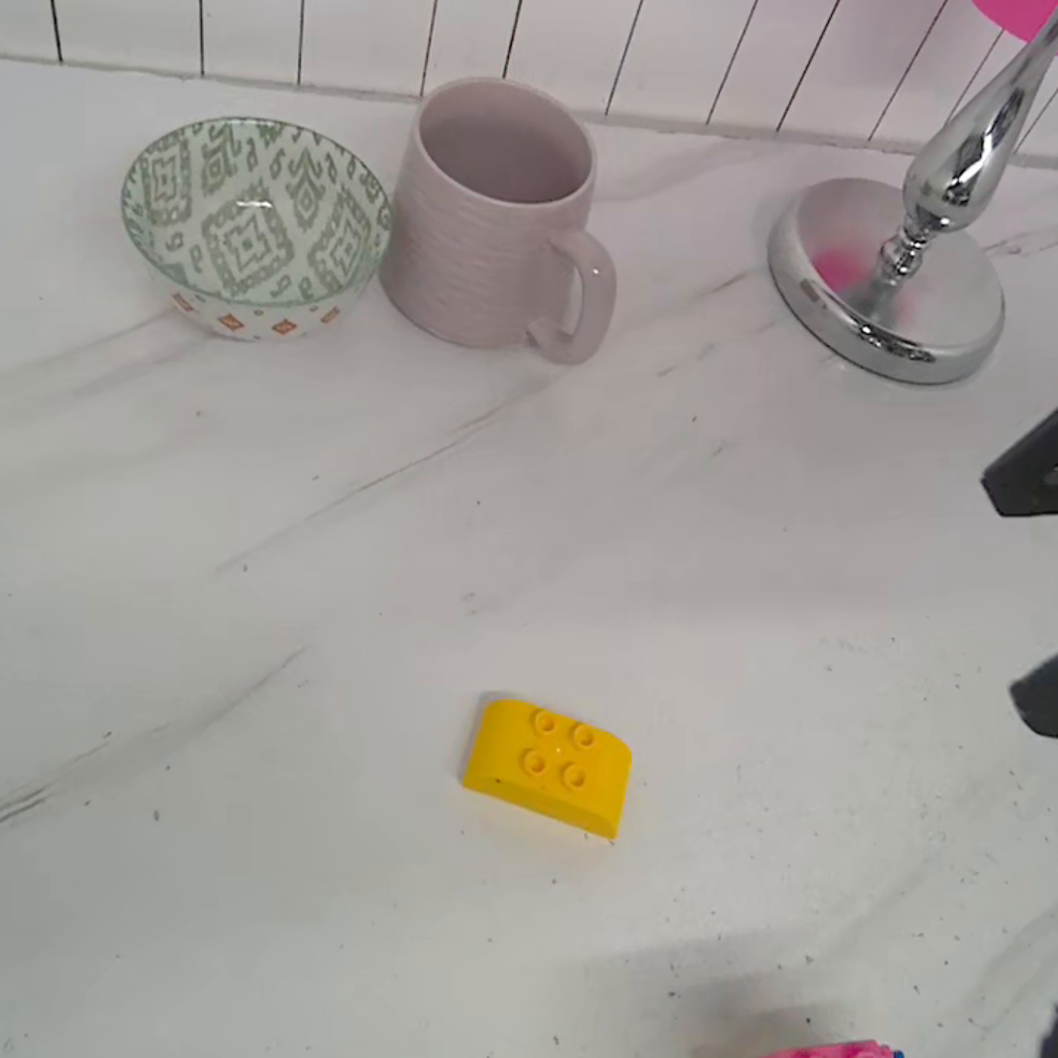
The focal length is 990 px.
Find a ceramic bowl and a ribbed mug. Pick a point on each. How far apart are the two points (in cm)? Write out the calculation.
Ceramic bowl: at (258, 227), depth: about 48.9 cm
Ribbed mug: at (495, 216), depth: about 44.3 cm
Gap across the image: about 11.7 cm
Depth gap = 48.9 - 44.3 = 4.6 cm
Total distance = sqrt(gap across the image^2 + depth gap^2) = sqrt(11.7^2 + 4.6^2) = 12.6 cm
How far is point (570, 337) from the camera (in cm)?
47.4
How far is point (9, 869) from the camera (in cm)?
33.0
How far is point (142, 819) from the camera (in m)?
0.348
